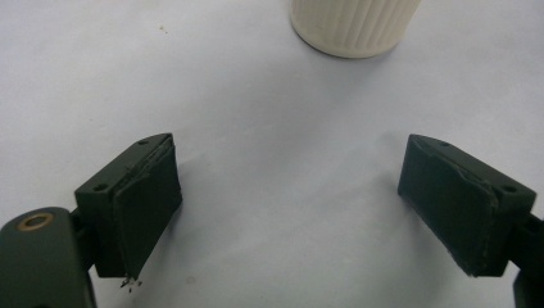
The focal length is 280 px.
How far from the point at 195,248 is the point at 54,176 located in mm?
61

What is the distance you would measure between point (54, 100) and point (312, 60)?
0.378ft

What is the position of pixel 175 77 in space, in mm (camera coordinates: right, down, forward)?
(-44, -35, 128)

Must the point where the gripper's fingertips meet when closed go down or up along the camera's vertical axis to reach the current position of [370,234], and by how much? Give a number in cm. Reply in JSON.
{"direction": "down", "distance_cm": 2.2}

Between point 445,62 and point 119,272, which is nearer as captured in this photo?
point 119,272

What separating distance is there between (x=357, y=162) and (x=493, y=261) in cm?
5.6

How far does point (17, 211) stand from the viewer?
100 mm

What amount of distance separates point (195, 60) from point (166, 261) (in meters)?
0.090

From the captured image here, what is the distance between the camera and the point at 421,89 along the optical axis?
0.426 feet

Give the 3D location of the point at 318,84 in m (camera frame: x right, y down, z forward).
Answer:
(0.022, -0.032, 0.127)

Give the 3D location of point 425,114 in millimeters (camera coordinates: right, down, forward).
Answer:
(69, -17, 124)

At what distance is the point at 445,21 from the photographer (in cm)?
15.0

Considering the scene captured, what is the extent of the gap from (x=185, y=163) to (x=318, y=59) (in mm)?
79

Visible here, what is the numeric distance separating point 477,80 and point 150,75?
15.5 cm

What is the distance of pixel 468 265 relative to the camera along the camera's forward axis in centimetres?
6.6

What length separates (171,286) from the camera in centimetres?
8.9

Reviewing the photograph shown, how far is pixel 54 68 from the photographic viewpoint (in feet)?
0.409

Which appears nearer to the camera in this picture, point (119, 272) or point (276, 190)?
point (119, 272)

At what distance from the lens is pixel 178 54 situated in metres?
0.134

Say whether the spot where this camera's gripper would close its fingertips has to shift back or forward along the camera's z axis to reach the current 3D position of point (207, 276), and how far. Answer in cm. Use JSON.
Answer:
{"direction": "back", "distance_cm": 2.2}

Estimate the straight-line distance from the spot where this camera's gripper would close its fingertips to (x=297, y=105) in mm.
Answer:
28

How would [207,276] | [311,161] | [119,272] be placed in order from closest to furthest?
[119,272], [207,276], [311,161]

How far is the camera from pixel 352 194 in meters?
0.106

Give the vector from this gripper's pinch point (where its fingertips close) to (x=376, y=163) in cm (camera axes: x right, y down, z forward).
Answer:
(3.2, -0.3, 0.0)

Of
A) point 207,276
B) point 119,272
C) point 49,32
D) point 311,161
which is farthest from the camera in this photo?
point 49,32

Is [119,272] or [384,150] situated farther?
[384,150]

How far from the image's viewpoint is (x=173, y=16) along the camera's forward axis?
0.143m
